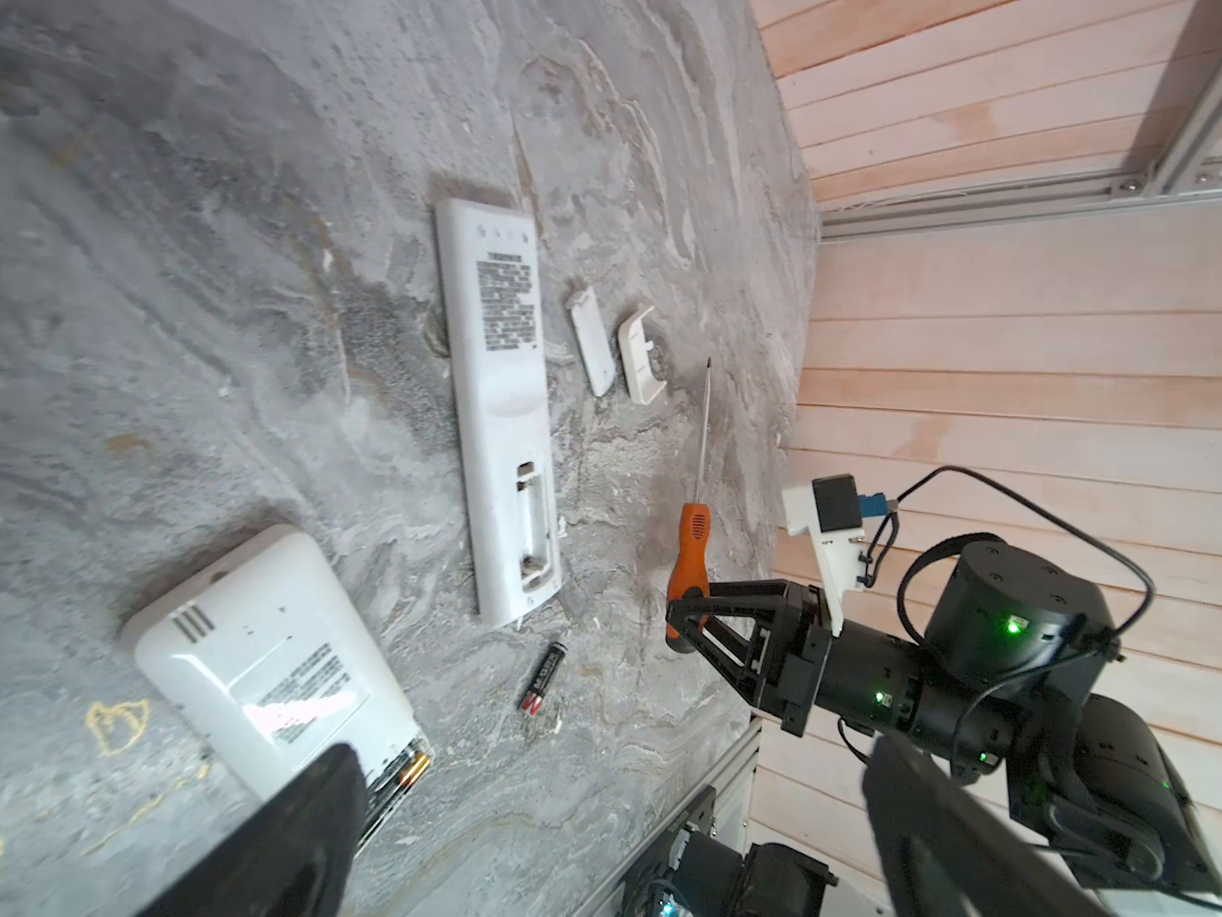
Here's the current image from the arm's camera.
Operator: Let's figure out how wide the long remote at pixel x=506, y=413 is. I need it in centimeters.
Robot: Approximately 4.5 centimeters.
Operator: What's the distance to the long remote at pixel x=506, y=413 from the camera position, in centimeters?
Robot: Approximately 23.4 centimeters.
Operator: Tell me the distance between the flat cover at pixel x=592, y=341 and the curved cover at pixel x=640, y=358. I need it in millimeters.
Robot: Approximately 59 millimeters.
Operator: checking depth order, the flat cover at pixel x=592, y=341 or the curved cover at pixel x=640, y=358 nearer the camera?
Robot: The flat cover.
